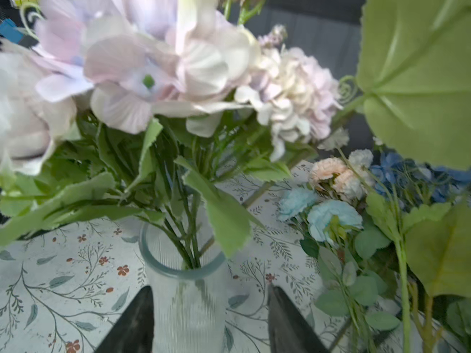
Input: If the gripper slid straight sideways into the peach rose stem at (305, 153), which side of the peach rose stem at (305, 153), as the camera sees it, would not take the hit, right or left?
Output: right
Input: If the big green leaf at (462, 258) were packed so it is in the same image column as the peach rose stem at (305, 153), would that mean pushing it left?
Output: yes
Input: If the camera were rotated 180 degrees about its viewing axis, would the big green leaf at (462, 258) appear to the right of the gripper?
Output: no
